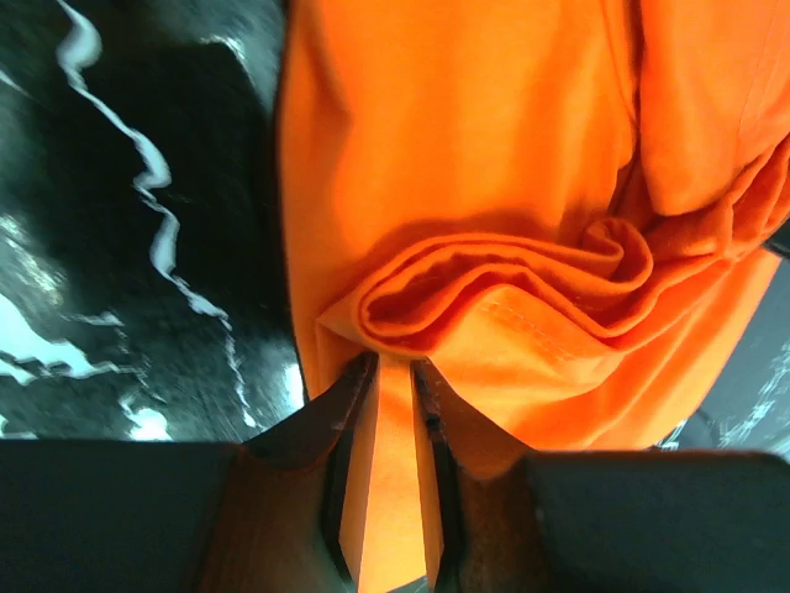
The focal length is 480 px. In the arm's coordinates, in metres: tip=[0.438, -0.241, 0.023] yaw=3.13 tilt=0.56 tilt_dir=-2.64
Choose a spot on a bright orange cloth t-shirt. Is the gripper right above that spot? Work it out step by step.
Bright orange cloth t-shirt: pixel (536, 192)
Where the gripper would land: (390, 363)
Gap right in the picture ~ 0.041 m
Gap up in the picture ~ 0.050 m
Picture right, in the arm's axes = (cos(yaw), sin(yaw)) = (cos(3.13), sin(3.13)) = (-1.000, 0.012)
Picture up, in the arm's axes = (-sin(yaw), cos(yaw)) = (-0.012, -1.000)
Move = gap right * picture right + gap up * picture up = 0.041 * (-1.000, 0.012) + 0.050 * (-0.012, -1.000) = (-0.042, -0.050) m
Goal = tip + move = (0.438, -0.241) + (-0.042, -0.050) = (0.396, -0.291) m
Length of the move = sqrt((-0.042)**2 + (-0.050)**2) = 0.065 m
Lined up (within 0.02 m)? 0.065 >= 0.02, so no
